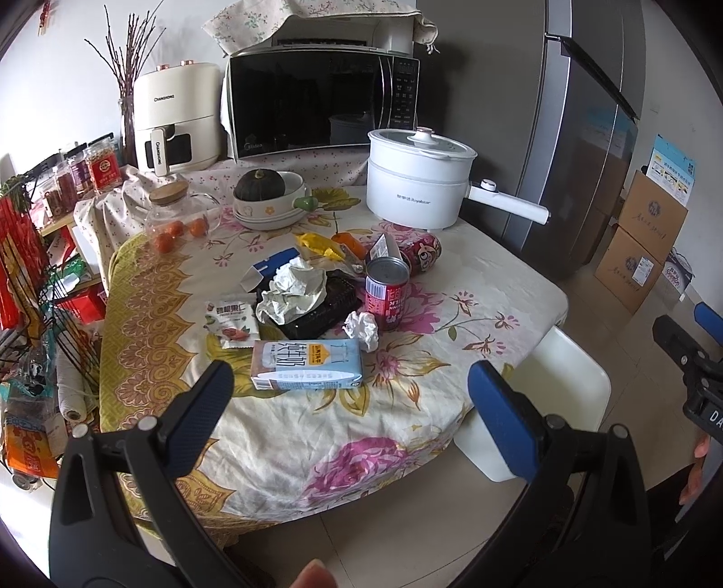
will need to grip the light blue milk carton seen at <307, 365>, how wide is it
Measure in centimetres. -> It measures about 5.3 centimetres.
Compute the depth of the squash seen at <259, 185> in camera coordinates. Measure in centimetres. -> Roughly 48.8 centimetres.
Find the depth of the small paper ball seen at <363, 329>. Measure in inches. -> I'd estimate 12.4 inches.
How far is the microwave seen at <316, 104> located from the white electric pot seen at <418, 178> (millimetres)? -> 289 millimetres
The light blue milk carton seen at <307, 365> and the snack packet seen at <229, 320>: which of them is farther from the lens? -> The snack packet, by depth.
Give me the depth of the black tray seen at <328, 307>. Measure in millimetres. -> That's 350 millimetres.
